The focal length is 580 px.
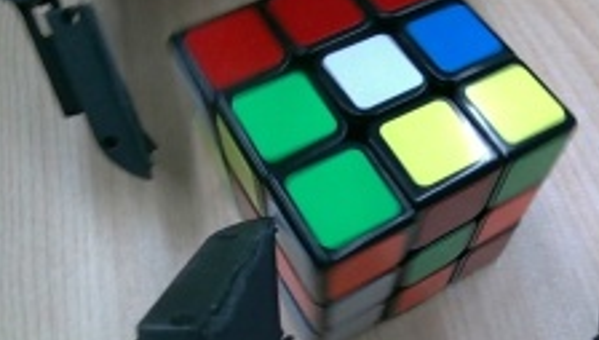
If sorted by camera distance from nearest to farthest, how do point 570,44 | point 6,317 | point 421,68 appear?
point 421,68
point 6,317
point 570,44

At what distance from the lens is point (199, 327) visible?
0.063 metres

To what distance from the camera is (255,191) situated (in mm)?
95

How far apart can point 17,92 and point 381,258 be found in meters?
0.131

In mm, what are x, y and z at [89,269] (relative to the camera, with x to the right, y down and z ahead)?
(-51, 25, 153)

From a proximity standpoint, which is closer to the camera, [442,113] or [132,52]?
[442,113]

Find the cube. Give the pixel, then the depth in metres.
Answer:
(375,140), 0.102 metres

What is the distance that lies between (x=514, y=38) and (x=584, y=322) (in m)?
0.097

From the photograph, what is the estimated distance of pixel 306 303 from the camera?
4.07 inches

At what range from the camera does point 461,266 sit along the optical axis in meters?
0.132

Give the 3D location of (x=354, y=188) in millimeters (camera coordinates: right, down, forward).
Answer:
(10, 3, 99)

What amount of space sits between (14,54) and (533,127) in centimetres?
15.7

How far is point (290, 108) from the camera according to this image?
105 millimetres

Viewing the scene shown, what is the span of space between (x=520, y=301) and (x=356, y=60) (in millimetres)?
77

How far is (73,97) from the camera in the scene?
0.457ft

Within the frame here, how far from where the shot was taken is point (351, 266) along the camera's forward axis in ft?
0.320

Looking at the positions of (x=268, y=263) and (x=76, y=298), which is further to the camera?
(x=76, y=298)

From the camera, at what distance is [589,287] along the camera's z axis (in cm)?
14.1
